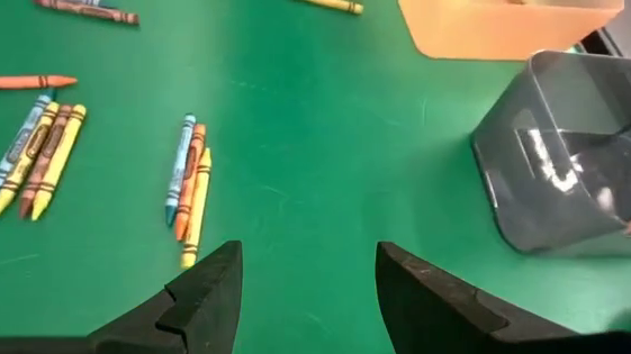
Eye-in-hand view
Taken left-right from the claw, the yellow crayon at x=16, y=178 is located 7.3 inches left.
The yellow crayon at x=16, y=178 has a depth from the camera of 9.4 inches.
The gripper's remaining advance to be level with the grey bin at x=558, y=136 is 5.3 inches.
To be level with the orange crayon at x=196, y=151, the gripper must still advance 6.7 inches.
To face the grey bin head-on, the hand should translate 6.5 inches right and 0.4 inches up.
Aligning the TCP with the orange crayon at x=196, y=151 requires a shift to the left.
